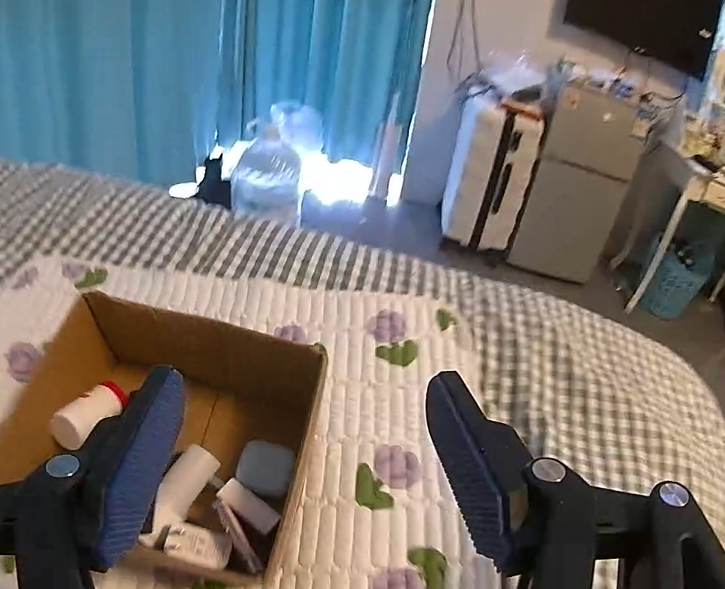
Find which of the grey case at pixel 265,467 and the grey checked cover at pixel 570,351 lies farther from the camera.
the grey checked cover

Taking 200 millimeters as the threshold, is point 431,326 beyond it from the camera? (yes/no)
yes

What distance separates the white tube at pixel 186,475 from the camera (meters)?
0.345 meters

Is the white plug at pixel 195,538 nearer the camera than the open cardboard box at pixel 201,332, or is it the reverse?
the white plug

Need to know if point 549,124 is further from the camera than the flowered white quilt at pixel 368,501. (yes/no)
yes

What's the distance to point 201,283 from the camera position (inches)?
20.2 inches

